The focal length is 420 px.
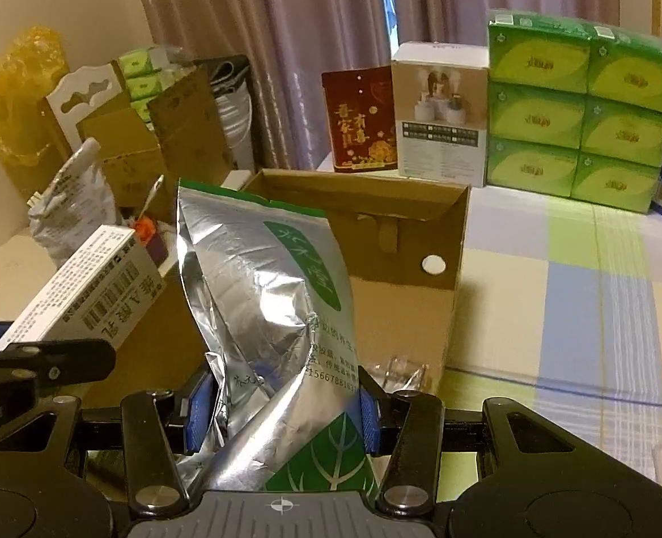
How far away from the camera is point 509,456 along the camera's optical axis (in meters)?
0.067

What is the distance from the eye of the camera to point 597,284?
0.422 m

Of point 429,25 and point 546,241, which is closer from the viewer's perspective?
point 546,241

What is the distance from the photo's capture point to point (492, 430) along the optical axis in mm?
78

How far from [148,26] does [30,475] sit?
1.977m

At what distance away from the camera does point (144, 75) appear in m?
1.174

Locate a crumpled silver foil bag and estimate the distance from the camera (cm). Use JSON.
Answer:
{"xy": [264, 312], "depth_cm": 12.2}

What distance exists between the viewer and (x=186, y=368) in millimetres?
346

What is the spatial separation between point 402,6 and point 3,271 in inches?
62.98

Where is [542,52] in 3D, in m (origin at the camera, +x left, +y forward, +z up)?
(-0.266, 0.422, 0.260)

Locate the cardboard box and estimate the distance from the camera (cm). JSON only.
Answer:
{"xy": [396, 300], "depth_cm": 44.3}

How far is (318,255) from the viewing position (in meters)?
0.145

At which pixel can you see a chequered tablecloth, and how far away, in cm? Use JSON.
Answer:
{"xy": [594, 312], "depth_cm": 39.5}

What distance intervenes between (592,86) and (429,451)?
53.9 centimetres

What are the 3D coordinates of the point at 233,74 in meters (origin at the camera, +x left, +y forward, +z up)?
(0.333, 1.365, 0.694)

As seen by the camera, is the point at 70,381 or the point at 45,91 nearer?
the point at 70,381

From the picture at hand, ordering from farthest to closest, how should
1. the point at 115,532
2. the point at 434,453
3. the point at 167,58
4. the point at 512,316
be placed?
1. the point at 167,58
2. the point at 512,316
3. the point at 434,453
4. the point at 115,532

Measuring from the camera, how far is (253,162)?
66.95 inches

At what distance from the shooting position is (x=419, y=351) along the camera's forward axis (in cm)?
39.0

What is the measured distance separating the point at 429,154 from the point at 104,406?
519mm
